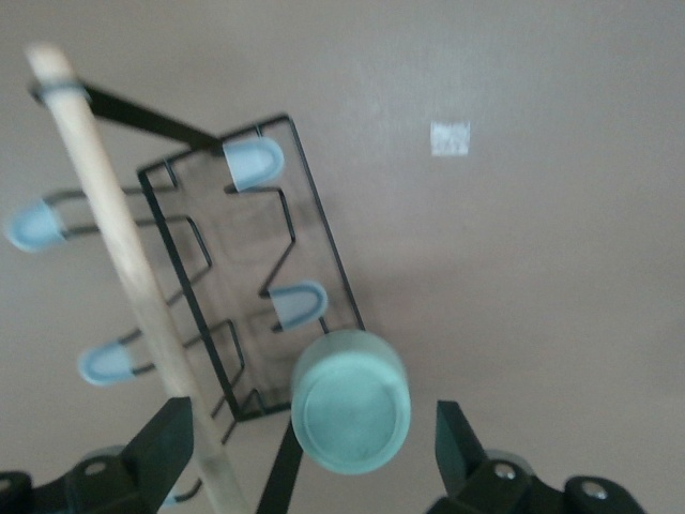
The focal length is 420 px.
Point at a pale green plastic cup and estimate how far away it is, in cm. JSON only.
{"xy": [352, 401], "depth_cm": 20.2}
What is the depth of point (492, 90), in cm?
31.5
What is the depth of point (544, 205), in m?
0.325
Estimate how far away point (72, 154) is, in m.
0.161
